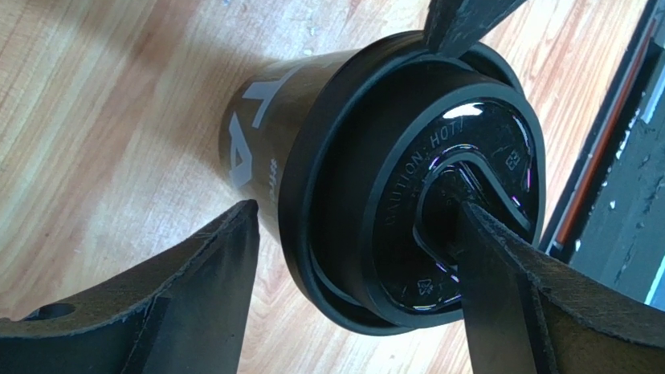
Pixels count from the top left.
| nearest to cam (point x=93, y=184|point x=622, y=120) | Point x=93, y=184. |
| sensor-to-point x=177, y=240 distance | 21.7 centimeters. |
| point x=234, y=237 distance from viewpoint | 12.0 centimeters. |
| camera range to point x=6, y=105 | 17.6 centimeters. |
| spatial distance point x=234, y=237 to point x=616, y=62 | 32.3 centimeters. |
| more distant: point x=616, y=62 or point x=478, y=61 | Point x=616, y=62. |
